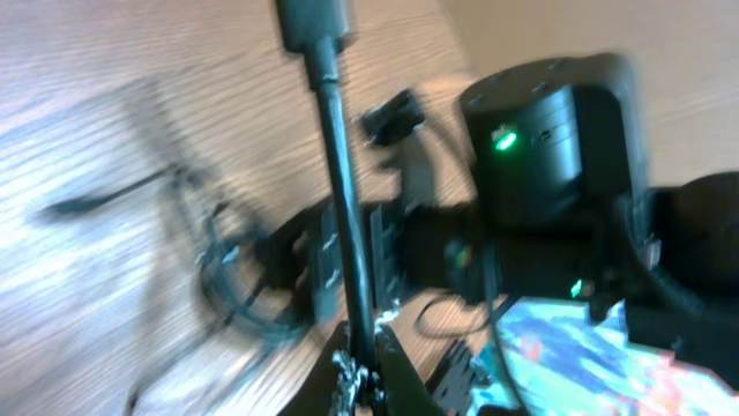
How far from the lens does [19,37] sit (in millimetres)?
304

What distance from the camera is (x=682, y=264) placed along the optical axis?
0.498ft

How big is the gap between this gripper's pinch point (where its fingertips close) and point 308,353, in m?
0.35

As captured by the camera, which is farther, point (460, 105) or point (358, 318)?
point (460, 105)

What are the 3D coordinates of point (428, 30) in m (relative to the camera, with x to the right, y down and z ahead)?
(0.110, -0.338, 0.709)

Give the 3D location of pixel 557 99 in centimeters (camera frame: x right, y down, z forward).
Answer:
(7.3, -4.3, 14.6)

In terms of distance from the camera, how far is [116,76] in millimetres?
344

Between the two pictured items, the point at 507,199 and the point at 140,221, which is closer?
the point at 507,199

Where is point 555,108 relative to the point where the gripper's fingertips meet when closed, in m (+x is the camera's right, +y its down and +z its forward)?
(0.074, -0.073, 0.052)

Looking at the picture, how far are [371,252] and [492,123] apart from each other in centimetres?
9.5

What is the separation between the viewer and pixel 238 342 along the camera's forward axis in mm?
368

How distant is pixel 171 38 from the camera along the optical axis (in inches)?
15.14

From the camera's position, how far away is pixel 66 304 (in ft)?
0.95

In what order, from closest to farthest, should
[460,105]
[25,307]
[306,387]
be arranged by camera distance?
[306,387] < [460,105] < [25,307]

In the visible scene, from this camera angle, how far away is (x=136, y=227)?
1.083ft

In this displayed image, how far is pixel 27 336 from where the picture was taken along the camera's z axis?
27.1cm

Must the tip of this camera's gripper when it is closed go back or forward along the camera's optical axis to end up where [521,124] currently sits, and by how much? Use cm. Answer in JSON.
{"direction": "forward", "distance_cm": 5.7}

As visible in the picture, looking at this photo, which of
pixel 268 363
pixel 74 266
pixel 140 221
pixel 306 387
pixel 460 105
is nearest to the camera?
pixel 306 387

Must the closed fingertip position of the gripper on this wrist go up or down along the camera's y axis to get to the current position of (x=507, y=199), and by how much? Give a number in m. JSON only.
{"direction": "up", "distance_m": 0.038}

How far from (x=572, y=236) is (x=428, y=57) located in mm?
593

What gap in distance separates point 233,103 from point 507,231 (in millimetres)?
341

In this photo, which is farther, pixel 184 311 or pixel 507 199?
pixel 184 311

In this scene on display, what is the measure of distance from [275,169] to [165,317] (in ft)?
0.62

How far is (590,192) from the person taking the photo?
0.529 ft

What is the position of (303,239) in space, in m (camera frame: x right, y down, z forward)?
(-0.040, 0.018, 0.220)

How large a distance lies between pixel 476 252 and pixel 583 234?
5.2cm

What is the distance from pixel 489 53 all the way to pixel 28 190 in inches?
30.67
